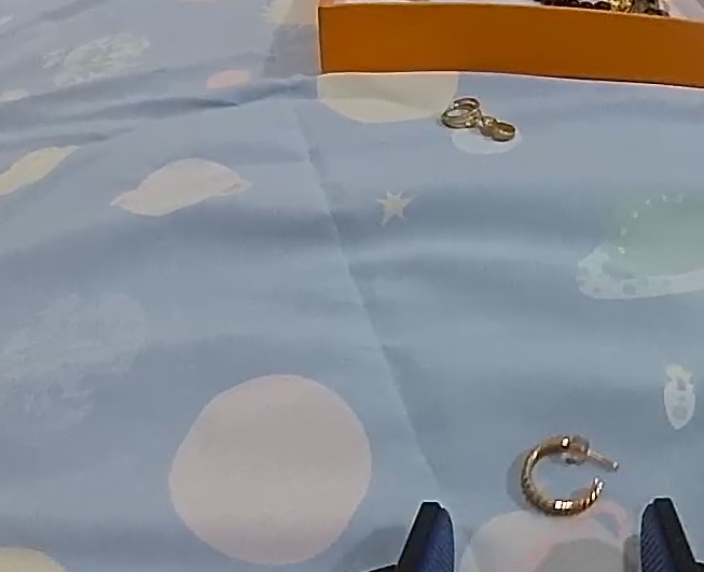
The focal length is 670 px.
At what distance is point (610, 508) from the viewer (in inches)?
5.01

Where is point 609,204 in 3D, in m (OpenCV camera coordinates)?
(0.080, -0.027, 0.196)

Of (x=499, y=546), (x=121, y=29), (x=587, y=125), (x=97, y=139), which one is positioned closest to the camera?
(x=499, y=546)

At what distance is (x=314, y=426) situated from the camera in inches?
5.94

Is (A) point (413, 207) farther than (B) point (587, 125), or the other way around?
(B) point (587, 125)

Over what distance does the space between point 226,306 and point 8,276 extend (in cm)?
8.6

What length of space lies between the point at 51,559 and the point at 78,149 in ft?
0.550

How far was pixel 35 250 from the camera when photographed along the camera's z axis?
20.8cm

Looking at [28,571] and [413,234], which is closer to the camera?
[28,571]

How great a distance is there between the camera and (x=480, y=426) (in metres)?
0.146

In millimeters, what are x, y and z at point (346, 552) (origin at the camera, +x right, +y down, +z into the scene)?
(-3, 54, 129)

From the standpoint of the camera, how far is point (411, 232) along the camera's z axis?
0.194m

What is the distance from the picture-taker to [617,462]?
0.135 meters

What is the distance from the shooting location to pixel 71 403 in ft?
0.534

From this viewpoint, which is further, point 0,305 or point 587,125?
point 587,125

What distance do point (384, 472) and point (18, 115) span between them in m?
0.249

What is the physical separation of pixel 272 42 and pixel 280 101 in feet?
0.192

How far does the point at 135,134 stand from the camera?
250mm

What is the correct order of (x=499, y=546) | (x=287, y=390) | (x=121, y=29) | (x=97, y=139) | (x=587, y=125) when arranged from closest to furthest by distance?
(x=499, y=546)
(x=287, y=390)
(x=587, y=125)
(x=97, y=139)
(x=121, y=29)

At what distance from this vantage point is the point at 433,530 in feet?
0.359

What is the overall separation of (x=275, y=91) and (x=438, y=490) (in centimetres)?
18.3

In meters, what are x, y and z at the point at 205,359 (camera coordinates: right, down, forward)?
(-0.038, 0.018, 0.168)

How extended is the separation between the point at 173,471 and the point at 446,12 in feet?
0.621
